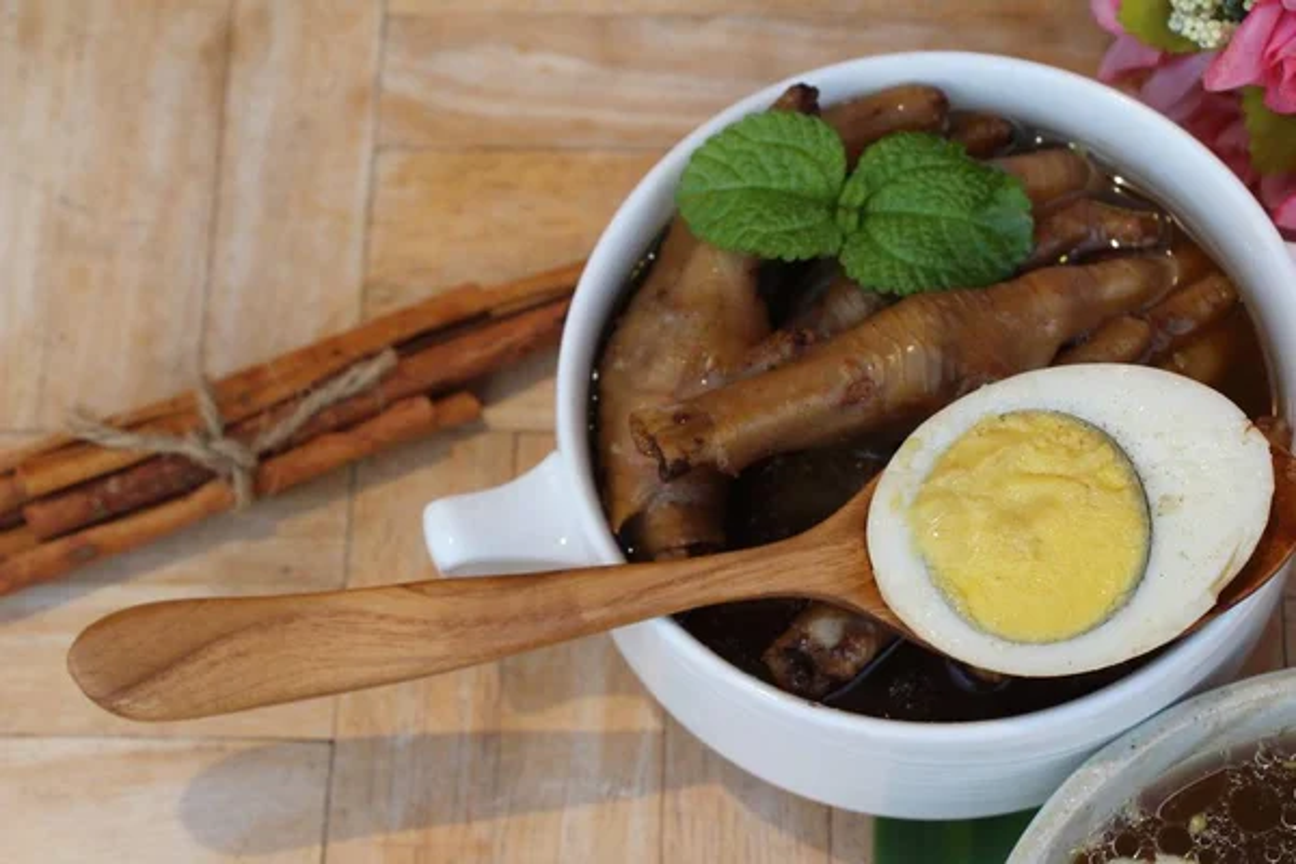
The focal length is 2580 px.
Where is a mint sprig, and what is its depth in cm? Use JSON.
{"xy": [858, 212], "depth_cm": 39.3}
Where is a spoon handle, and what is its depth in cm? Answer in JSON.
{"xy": [385, 629], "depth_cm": 36.2}
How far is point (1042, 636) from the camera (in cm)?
36.0
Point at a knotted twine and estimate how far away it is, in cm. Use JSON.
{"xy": [230, 448], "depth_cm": 42.7}
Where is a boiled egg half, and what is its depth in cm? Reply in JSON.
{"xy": [1068, 517], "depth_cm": 36.0}
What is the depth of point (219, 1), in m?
0.47
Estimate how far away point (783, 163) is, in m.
0.39
